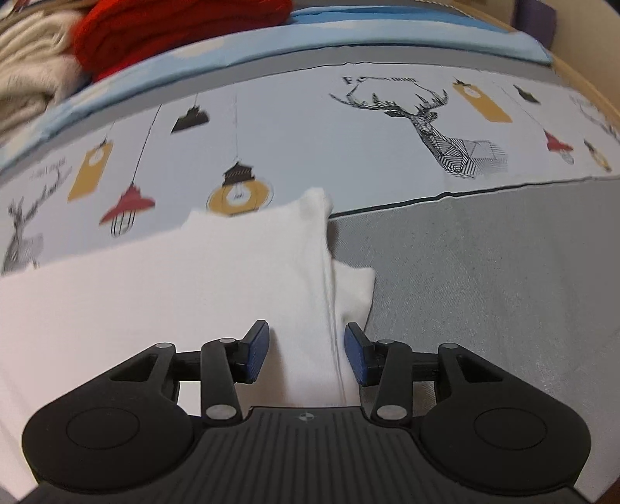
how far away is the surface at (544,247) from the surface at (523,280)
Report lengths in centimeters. Approx. 5.8cm
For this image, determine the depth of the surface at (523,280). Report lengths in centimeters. Approx. 20.5cm
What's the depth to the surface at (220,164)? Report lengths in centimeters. Approx. 30.0cm
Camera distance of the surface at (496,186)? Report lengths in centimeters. Approx. 26.1cm
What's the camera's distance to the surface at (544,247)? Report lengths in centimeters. Approx. 21.9cm
